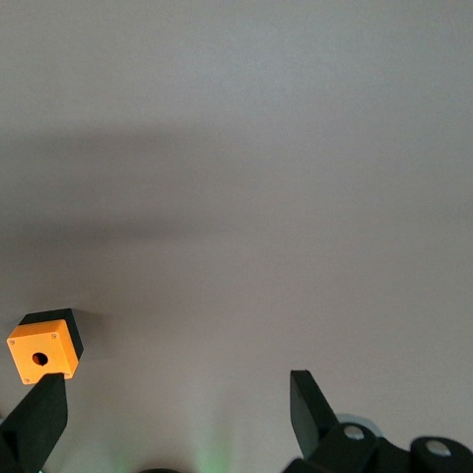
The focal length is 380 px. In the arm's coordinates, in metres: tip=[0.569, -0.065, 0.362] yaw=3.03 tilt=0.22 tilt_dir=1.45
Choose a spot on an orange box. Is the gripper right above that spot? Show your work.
Orange box: at (41, 349)
Going straight down, the gripper lands at: (192, 193)
Gap right in the picture ~ -0.209 m
Gap up in the picture ~ -0.200 m
Picture right, in the arm's axes = (cos(yaw), sin(yaw)) = (cos(3.03), sin(3.03)) = (-0.994, 0.111)
Picture up, in the arm's axes = (-sin(yaw), cos(yaw)) = (-0.111, -0.994)
Move = gap right * picture right + gap up * picture up = -0.209 * (-0.994, 0.111) + (-0.200) * (-0.111, -0.994) = (0.230, 0.176) m
Target = tip + move = (0.569, -0.065) + (0.230, 0.176) = (0.799, 0.111) m
Length of the move = sqrt(0.230**2 + 0.176**2) = 0.290 m
Lined up (within 0.02 m)? 0.290 >= 0.02, so no
